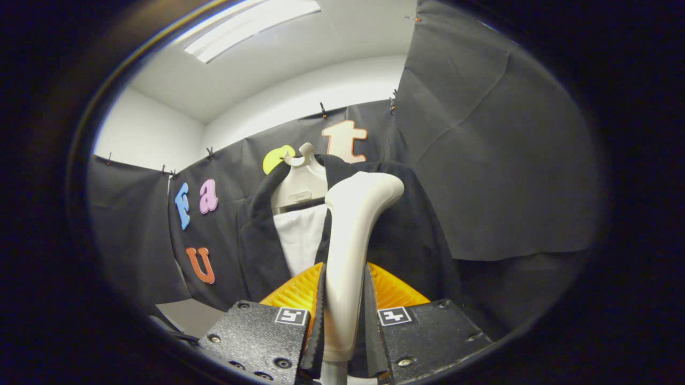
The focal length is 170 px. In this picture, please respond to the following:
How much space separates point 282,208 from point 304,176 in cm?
7.9

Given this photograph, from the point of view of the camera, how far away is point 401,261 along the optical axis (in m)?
0.212

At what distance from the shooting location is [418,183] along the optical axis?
260mm

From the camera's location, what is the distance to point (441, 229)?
230mm

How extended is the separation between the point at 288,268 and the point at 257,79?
1.749m

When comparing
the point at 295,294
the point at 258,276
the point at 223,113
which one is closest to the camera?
the point at 295,294

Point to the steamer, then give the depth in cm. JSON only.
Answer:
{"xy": [350, 251], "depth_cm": 12.0}

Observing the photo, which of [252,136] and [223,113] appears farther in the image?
[223,113]

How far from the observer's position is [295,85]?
1014 millimetres

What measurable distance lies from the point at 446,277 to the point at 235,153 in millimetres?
1078

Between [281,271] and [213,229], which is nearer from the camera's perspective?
[281,271]

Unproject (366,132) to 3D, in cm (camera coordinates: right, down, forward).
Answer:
(8.3, -31.6, 70.8)

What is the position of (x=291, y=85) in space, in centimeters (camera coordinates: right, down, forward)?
(-43.8, -98.3, 102.7)

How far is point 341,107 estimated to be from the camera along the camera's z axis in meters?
0.783

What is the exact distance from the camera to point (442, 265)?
0.207m

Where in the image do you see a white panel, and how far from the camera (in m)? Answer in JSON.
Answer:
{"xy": [301, 235], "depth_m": 0.261}

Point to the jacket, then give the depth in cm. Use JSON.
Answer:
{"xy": [407, 229], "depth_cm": 22.6}

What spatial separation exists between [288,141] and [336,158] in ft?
1.919

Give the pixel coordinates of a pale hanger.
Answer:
(299, 182)

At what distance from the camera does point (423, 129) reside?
461 millimetres

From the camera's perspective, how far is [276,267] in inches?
9.49
